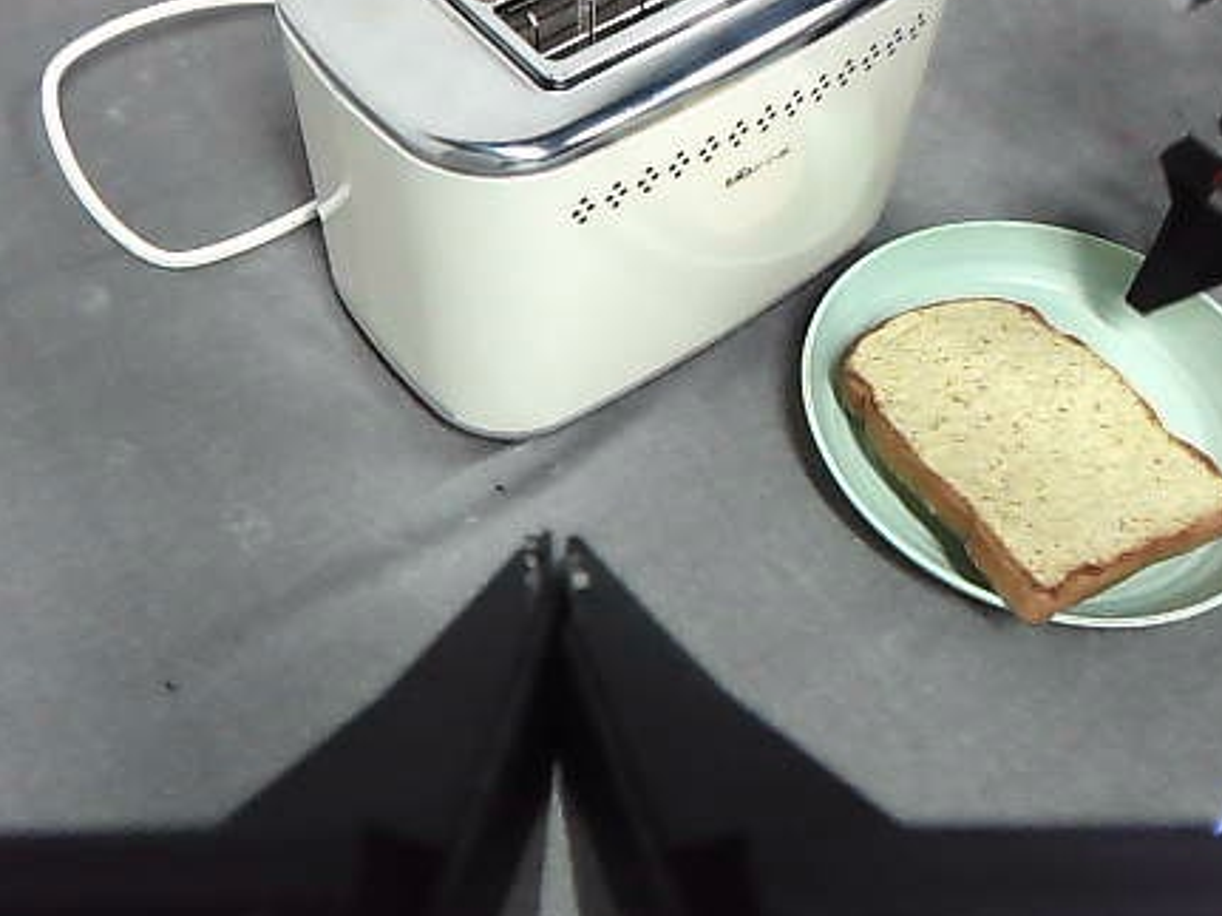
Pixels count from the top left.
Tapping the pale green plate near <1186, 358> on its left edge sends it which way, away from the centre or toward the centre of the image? away from the centre
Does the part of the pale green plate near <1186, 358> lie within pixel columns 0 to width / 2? no
